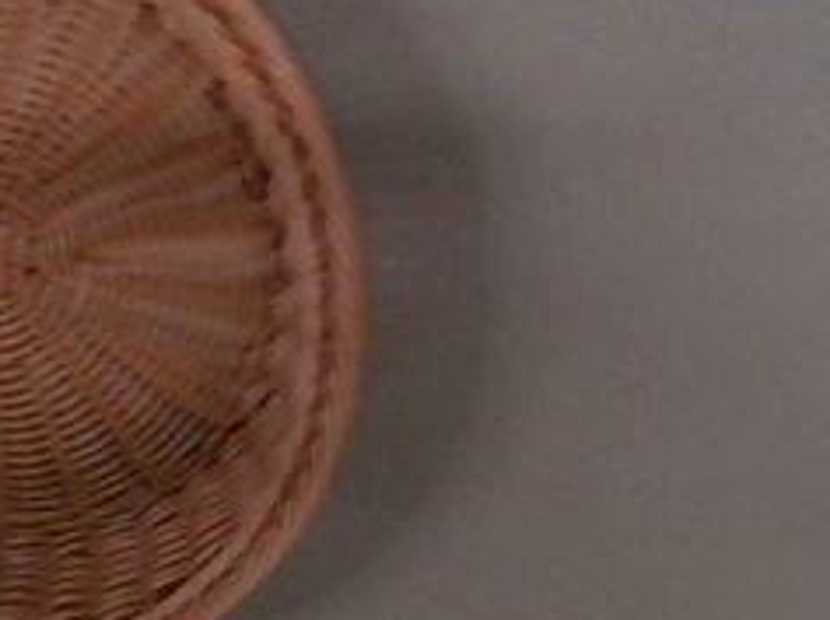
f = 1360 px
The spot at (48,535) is 0.023 m above the table.
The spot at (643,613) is 0.000 m above the table.
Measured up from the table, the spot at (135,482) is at 0.019 m.
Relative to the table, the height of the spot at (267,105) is 0.058 m.
